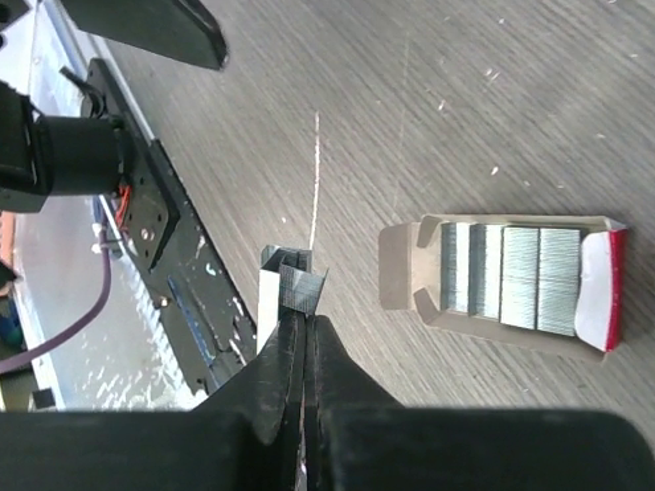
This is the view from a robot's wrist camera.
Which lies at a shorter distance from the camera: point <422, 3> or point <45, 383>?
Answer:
Point <422, 3>
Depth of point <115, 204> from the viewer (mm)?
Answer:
444 millimeters
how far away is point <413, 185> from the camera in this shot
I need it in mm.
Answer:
216 millimeters
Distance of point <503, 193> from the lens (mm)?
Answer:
187 millimeters
